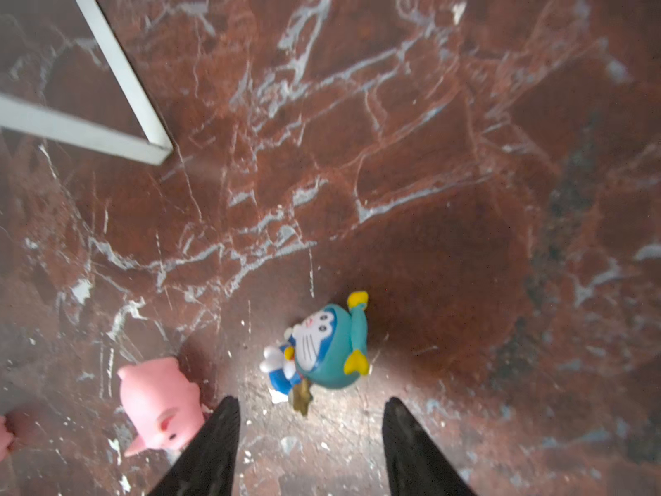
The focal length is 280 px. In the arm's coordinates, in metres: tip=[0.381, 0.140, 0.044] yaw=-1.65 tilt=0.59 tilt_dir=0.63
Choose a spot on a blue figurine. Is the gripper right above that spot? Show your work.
Blue figurine: pixel (324, 347)
Where the gripper would land: (335, 366)
Offset right in the picture ≈ 0.006 m, after correcting for the viewing angle (in raw pixels, the point is left of the landing spot)
Offset up in the picture ≈ 0.018 m
Picture right, in the arm's axes = (cos(yaw), sin(yaw)) = (cos(-1.65), sin(-1.65)) = (-0.079, -0.997)
Picture up, in the arm's axes = (-sin(yaw), cos(yaw)) = (0.997, -0.079)
Move = offset right · picture right + offset up · picture up = 0.006 · (-0.079, -0.997) + 0.018 · (0.997, -0.079) = (0.017, -0.007) m
Goal = tip + move = (0.381, 0.140) + (0.017, -0.007) = (0.398, 0.133) m
Length of the move = √(0.017² + (-0.007)²) = 0.018 m
Lined up (within 0.02 m)? 0.018 < 0.02, so yes
